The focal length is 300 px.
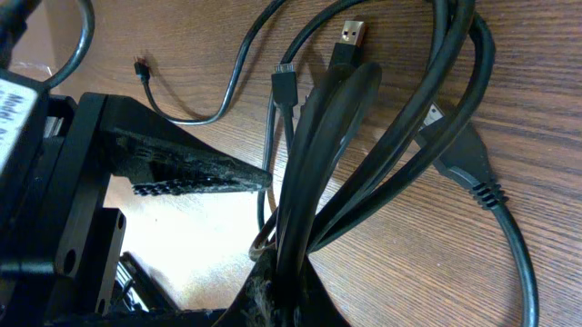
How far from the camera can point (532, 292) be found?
124 millimetres

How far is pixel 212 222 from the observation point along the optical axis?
31.3 cm

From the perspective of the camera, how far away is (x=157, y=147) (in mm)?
124

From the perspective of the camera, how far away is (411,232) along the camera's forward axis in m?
0.160

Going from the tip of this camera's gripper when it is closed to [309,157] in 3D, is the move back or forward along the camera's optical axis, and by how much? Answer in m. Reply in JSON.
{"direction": "back", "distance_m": 0.019}

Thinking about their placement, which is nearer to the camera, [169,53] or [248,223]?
[248,223]

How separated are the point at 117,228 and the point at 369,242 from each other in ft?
0.458

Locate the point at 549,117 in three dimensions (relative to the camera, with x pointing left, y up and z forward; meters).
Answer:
(-0.101, 0.017, 0.113)

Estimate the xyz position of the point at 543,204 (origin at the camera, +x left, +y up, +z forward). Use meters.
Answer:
(-0.104, -0.017, 0.119)

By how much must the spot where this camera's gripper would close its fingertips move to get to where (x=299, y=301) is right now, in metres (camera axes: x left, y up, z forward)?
(-0.003, 0.005, -0.031)

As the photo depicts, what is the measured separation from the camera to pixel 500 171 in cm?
12.7

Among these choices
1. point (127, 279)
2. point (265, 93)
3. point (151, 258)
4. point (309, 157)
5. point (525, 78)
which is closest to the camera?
point (309, 157)

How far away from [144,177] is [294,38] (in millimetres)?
126

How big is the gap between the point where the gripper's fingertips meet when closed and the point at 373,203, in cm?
3.6

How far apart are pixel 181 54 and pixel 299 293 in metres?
0.289

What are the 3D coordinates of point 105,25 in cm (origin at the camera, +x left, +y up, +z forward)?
(27.0, 20.2, 43.3)

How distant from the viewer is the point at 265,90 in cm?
22.1

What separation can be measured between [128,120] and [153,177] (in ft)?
0.124

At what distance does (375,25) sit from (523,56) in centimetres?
6.8

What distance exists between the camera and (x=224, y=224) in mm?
295

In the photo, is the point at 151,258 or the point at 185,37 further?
the point at 151,258

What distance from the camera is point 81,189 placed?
10.7cm

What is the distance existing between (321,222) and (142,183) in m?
0.107

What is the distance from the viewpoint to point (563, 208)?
0.115m

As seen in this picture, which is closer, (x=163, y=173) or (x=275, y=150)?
(x=163, y=173)

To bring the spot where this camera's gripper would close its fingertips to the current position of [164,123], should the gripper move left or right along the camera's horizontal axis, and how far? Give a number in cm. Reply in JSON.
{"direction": "left", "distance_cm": 5.4}

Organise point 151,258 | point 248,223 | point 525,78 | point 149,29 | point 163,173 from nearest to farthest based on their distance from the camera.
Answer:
point 525,78 → point 163,173 → point 248,223 → point 149,29 → point 151,258
